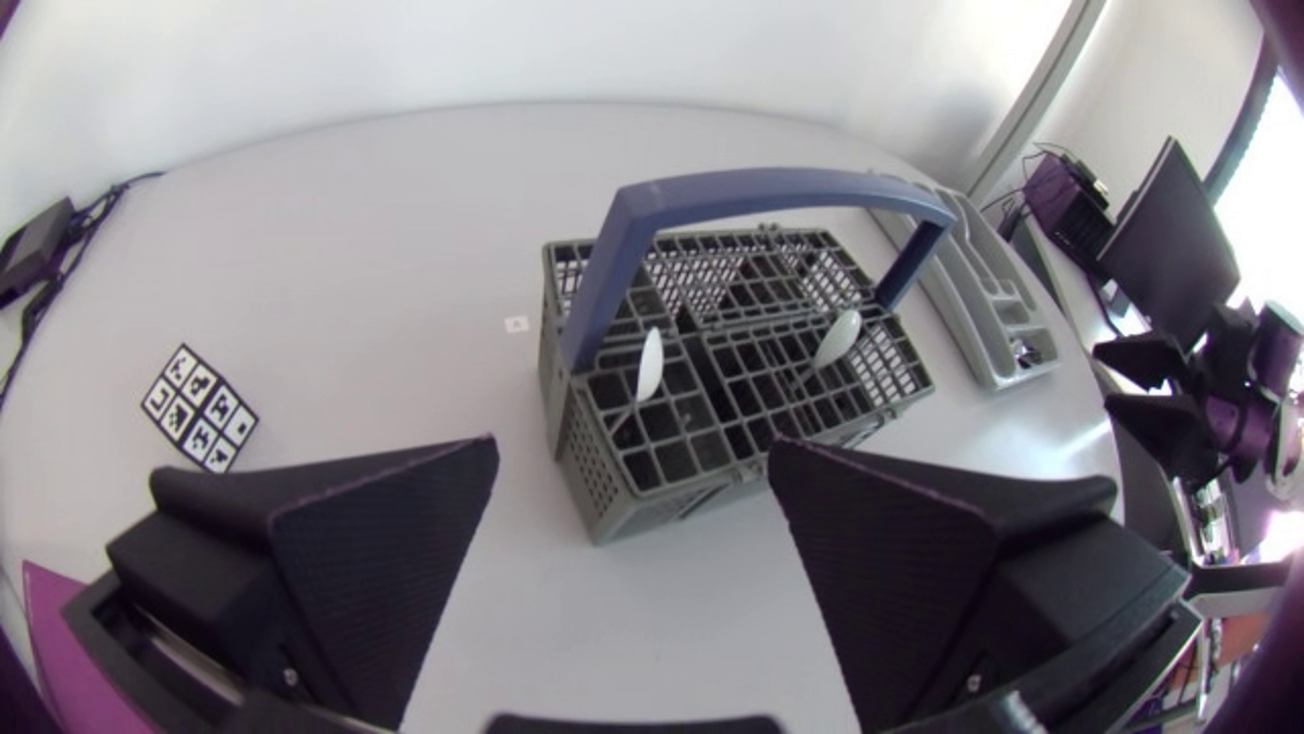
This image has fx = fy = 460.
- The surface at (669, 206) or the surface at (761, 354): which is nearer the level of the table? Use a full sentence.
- The one that's lower is the surface at (761, 354).
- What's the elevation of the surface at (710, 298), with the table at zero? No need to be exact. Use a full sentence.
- Relative to the table, the height of the surface at (710, 298) is 12 cm.
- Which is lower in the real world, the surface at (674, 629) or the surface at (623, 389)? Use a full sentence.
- Of the surface at (674, 629) and the surface at (623, 389), the surface at (674, 629) is lower.
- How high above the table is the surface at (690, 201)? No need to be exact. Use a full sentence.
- The surface at (690, 201) is 21 cm above the table.
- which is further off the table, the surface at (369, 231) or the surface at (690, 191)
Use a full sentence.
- The one that's higher is the surface at (690, 191).
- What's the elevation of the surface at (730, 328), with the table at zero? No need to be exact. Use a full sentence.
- The surface at (730, 328) is 12 cm above the table.
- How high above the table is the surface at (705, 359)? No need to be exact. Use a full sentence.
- Measured up from the table, the surface at (705, 359) is at 12 cm.
